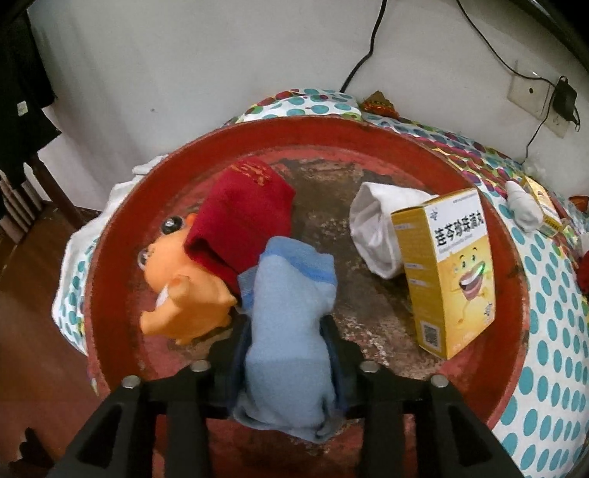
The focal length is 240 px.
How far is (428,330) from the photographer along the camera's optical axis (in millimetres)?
112

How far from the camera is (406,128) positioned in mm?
312

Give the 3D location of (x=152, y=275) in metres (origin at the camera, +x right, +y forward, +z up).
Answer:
(-0.083, 0.120, -0.020)

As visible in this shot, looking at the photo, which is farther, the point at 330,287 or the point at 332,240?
the point at 332,240

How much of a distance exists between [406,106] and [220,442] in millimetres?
478

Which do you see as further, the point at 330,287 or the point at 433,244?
the point at 330,287

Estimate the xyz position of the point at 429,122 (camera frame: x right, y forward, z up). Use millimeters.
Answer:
(237, 334, 210)

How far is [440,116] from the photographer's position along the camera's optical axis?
316 mm

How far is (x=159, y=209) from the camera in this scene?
0.199 metres

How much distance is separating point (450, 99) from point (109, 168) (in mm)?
1032

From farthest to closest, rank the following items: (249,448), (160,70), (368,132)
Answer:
(160,70)
(368,132)
(249,448)

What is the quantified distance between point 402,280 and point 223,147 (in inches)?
8.45

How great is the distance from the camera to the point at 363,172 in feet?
0.765

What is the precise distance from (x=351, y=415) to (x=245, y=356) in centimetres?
4.8

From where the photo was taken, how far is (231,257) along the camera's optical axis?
0.384 ft

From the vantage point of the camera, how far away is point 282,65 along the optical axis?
335 mm

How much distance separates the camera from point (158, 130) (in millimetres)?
503

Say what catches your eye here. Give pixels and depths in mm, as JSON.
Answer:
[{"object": "dark red sock", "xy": [242, 219], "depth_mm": 124}, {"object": "orange toy", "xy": [184, 296], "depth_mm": 96}, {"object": "light blue sock", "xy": [289, 299], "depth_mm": 100}, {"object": "round red tray", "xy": [107, 261], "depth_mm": 134}, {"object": "upright yellow box", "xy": [451, 272], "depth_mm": 98}, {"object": "white sock", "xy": [374, 229], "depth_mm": 143}]
